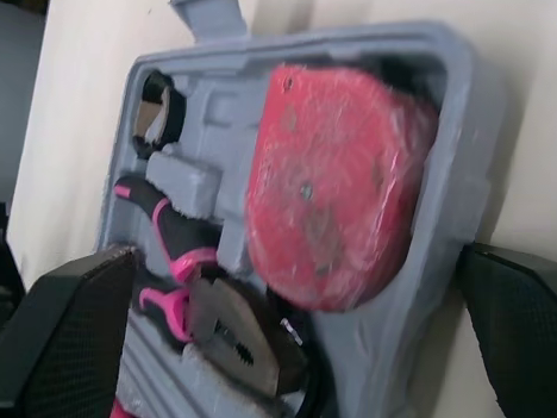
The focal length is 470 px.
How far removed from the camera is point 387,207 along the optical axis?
9.3 cm

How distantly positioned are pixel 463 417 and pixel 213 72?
5.28 inches

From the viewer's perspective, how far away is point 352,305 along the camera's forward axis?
0.10 metres

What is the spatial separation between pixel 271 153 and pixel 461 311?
0.06 meters

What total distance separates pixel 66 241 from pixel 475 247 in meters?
0.38

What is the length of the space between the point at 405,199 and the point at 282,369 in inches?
2.20

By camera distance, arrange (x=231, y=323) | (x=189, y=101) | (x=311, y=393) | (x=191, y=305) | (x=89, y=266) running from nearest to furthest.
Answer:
(x=89, y=266)
(x=311, y=393)
(x=231, y=323)
(x=191, y=305)
(x=189, y=101)

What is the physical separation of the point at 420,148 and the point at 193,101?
13.0cm

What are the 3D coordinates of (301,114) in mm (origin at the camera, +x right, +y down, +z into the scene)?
(6, -24, 120)

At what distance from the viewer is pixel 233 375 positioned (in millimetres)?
137

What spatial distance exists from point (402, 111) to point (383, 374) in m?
0.05

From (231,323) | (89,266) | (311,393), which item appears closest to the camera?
(89,266)

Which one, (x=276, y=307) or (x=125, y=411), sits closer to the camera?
(x=276, y=307)

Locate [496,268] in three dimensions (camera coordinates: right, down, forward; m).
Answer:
(0.038, 0.011, 0.085)

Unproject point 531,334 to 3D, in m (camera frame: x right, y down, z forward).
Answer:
(0.039, 0.019, 0.074)

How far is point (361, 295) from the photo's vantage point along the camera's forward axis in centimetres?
9.9

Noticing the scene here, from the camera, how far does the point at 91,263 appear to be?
78mm

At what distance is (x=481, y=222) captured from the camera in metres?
0.10

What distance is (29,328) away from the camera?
60 millimetres

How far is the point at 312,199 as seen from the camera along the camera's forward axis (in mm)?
114

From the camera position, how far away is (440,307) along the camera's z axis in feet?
0.34

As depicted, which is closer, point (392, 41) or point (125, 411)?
point (392, 41)
